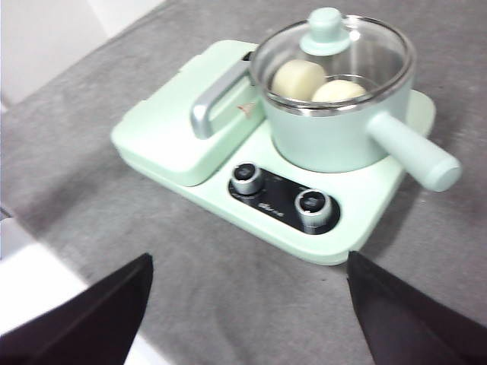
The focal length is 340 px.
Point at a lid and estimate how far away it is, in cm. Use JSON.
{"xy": [362, 51], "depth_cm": 37.3}
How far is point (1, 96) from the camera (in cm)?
129.9
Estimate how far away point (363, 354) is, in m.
0.302
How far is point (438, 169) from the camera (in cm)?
26.5
